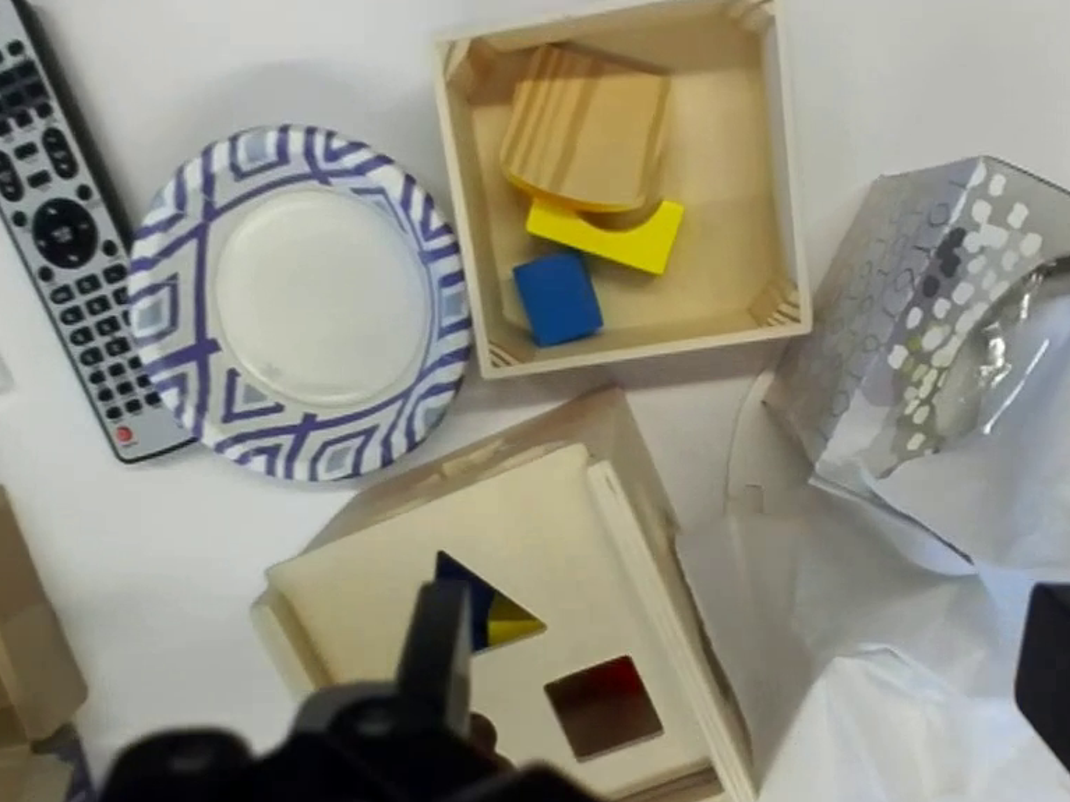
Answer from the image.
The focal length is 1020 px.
Query: Does the round blue-and-white bowl measure less than 8 cm from side to side?
Result: No
Query: Out of the pale wooden cube and the round blue-and-white bowl, which is closer in? Use a full sentence.
Result: In the depth comparison of the pale wooden cube and the round blue-and-white bowl, the closer one is the pale wooden cube.
Query: Ranking the silvery box and the grey remote by distance from the camera, which comes out farther? Use a full sentence.
Result: Checking the silvery box against the grey remote, the farther from the camera turns out to be the grey remote.
